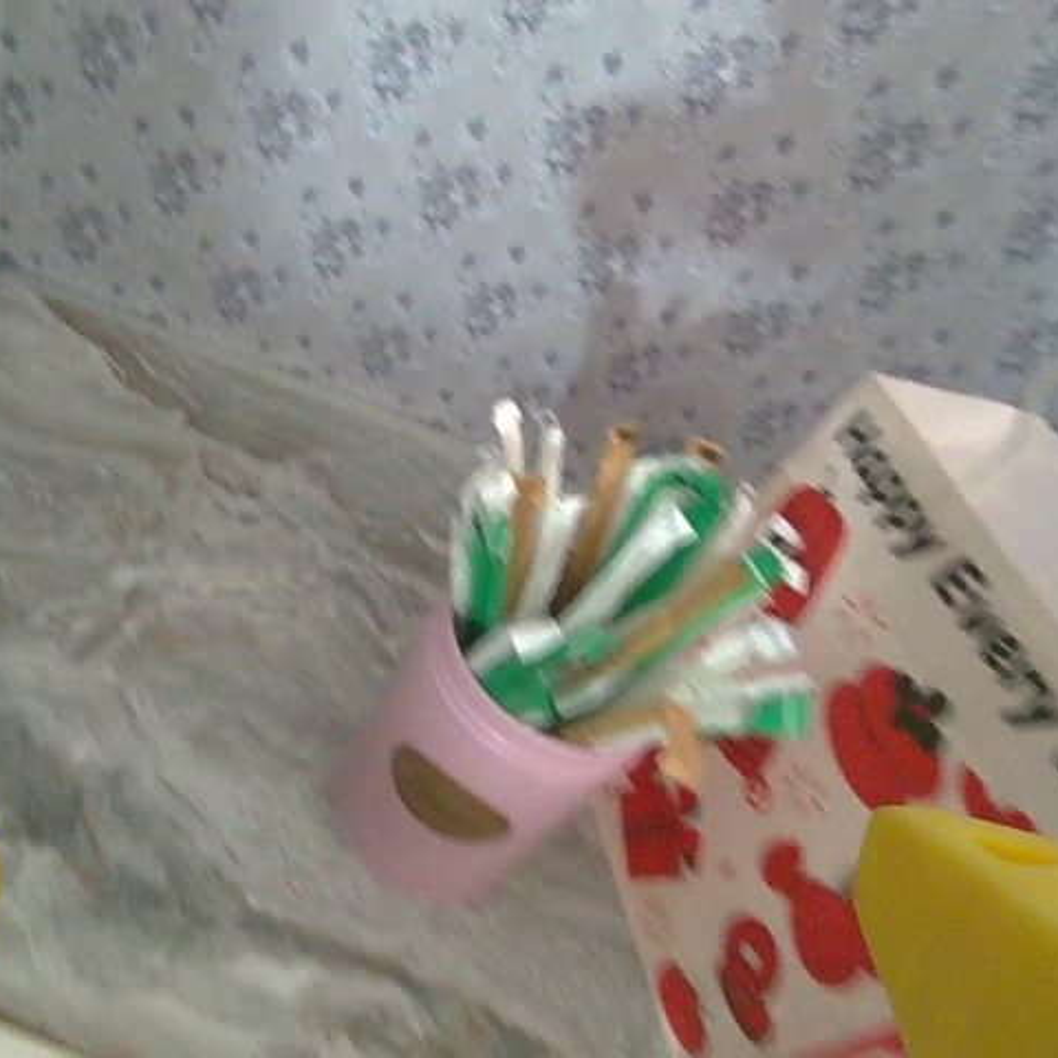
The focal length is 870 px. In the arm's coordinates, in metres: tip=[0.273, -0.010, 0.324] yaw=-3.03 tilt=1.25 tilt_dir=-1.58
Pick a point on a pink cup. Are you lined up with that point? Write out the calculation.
Pink cup: pixel (455, 783)
Spot straight below the gripper: below the picture
Error right in the picture ≈ 0.091 m
Error up in the picture ≈ 0.133 m
Picture right, in the arm's axes = (cos(yaw), sin(yaw)) = (cos(-3.03), sin(-3.03)) = (-0.994, -0.111)
Picture up, in the arm's axes = (-sin(yaw), cos(yaw)) = (0.111, -0.994)
Move = error right × picture right + error up × picture up = 0.091 × (-0.994, -0.111) + 0.133 × (0.111, -0.994) = (-0.076, -0.142) m
Goal = tip + move = (0.273, -0.010) + (-0.076, -0.142) = (0.197, -0.152) m
Distance to move = √((-0.076)² + (-0.142)²) = 0.161 m
Lined up (within 0.02 m)? 0.161 ≥ 0.02, so no
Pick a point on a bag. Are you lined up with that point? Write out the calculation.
Bag: pixel (931, 728)
Spot straight below the gripper: below the picture
Error right in the picture ≈ 0.237 m
Error up in the picture ≈ 0.129 m
Picture right, in the arm's axes = (cos(yaw), sin(yaw)) = (cos(-3.03), sin(-3.03)) = (-0.994, -0.111)
Picture up, in the arm's axes = (-sin(yaw), cos(yaw)) = (0.111, -0.994)
Move = error right × picture right + error up × picture up = 0.237 × (-0.994, -0.111) + 0.129 × (0.111, -0.994) = (-0.221, -0.155) m
Goal = tip + move = (0.273, -0.010) + (-0.221, -0.155) = (0.052, -0.165) m
Distance to move = √((-0.221)² + (-0.155)²) = 0.270 m
Lined up (within 0.02 m)? 0.270 ≥ 0.02, so no
